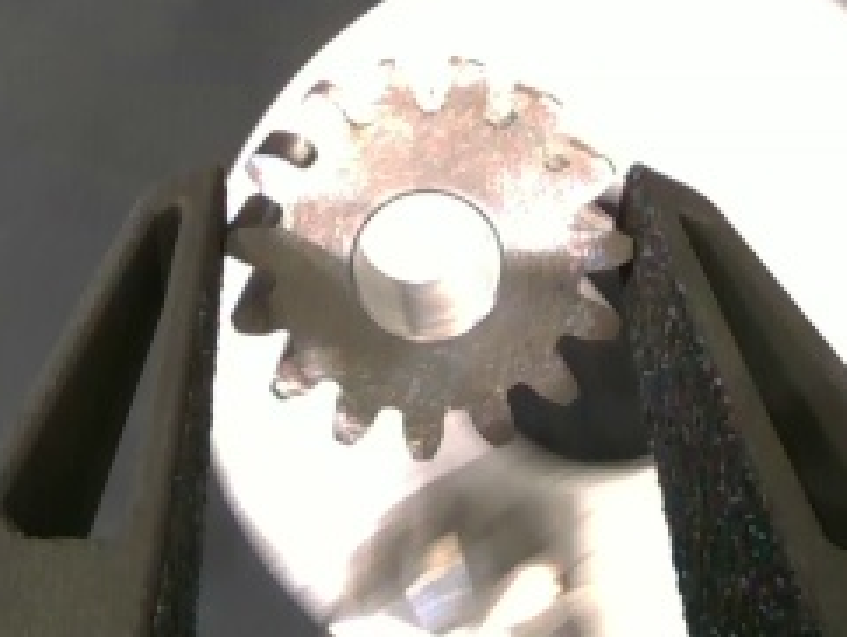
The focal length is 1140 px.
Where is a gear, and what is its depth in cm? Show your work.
Pixel: (425, 274)
Edges: (254, 267), (628, 250)
Size in pixels = √((628 - 254)² + (267 - 250)²) = 374 px
True size ≈ 3.8 cm
Depth = focal length × true size / size in pixels = 1140 × 3.8 / 374 = 11.6 cm
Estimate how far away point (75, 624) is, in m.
0.07
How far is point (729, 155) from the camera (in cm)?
19.5
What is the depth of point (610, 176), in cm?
11.4
